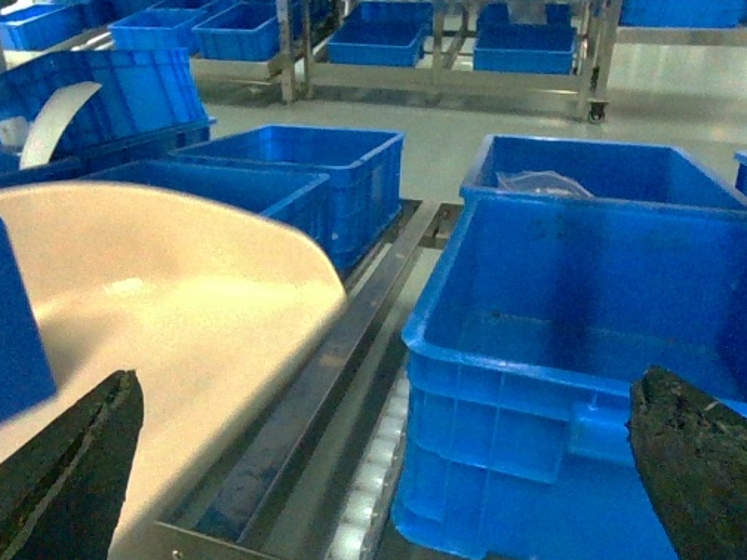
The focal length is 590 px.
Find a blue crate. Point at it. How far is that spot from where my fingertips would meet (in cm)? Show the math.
Where the fingertips would meet: pixel (379, 395), depth ≈ 10.1 cm
Blue crate: pixel (646, 177), depth ≈ 111.0 cm
Forward = object depth − fingertip depth = 111.0 − 10.1 = 100.9 cm
Right of the fingertips ≈ 59.5 cm
Down from the fingertips ≈ -18.2 cm
Distance = √(forward² + right² + down²) = √(100.9² + 59.5² + (-18.2)²) = 118.5 cm
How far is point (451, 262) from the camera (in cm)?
50.6
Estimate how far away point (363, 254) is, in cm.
101.1
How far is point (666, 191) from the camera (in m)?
1.093
